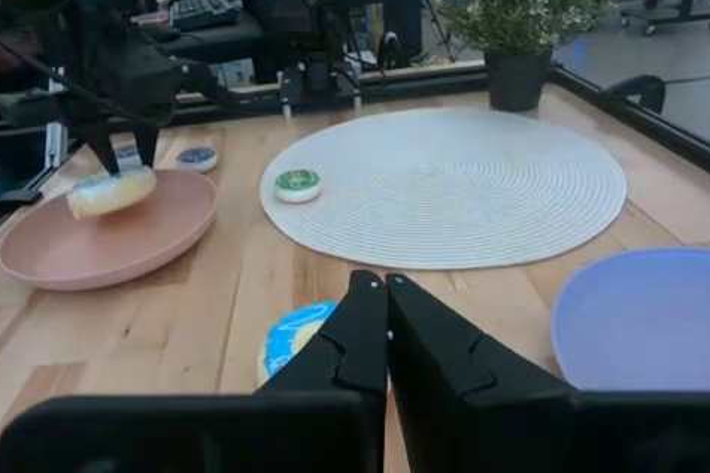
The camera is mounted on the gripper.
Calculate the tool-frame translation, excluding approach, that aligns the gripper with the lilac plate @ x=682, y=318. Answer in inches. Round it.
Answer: You'd move 8in to the right and 4in down.
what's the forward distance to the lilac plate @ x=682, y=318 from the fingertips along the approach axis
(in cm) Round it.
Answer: 16cm or so.
